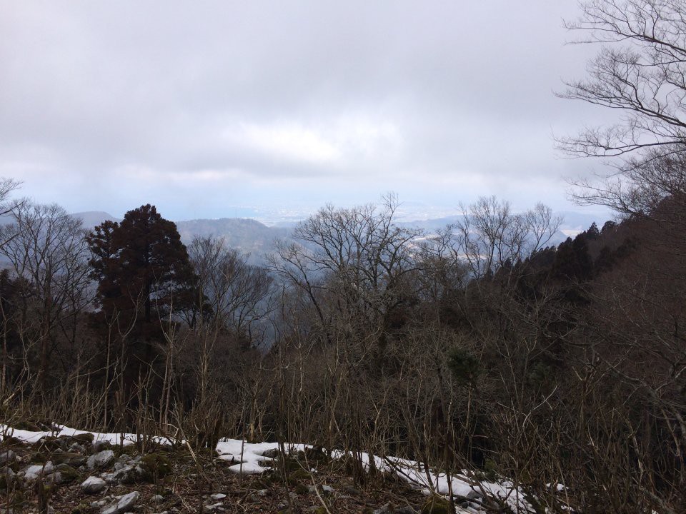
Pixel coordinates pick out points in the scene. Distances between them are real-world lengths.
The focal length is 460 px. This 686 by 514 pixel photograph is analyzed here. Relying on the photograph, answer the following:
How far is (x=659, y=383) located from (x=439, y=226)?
93.4ft

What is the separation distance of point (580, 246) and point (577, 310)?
1313 cm

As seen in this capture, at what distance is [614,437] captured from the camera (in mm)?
2848

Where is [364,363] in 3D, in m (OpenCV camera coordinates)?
(0.72, 3.51, 15.12)

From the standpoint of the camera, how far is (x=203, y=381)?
351cm

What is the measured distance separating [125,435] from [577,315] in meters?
11.4

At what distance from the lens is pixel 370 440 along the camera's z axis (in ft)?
14.2

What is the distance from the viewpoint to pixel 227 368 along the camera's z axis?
17984 mm

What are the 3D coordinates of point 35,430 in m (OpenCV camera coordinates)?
(-3.66, 2.06, 5.47)

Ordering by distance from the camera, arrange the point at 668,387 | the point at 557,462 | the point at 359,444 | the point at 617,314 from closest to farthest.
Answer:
the point at 557,462, the point at 359,444, the point at 668,387, the point at 617,314

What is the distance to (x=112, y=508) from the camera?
343 centimetres

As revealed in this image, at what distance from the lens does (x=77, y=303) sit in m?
22.1

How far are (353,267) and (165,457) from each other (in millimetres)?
17428

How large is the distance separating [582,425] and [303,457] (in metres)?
3.01

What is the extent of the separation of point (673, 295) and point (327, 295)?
28.0 feet

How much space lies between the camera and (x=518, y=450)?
10.1ft

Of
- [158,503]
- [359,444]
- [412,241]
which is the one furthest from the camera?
[412,241]

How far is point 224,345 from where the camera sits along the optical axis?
18.5 m

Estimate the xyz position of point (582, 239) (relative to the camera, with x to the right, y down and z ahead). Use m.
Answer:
(14.86, -1.09, 28.58)

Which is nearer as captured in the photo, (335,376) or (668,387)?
(335,376)

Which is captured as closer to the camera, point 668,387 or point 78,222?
point 668,387

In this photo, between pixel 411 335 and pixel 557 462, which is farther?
pixel 411 335

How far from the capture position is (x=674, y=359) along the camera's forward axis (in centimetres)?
912
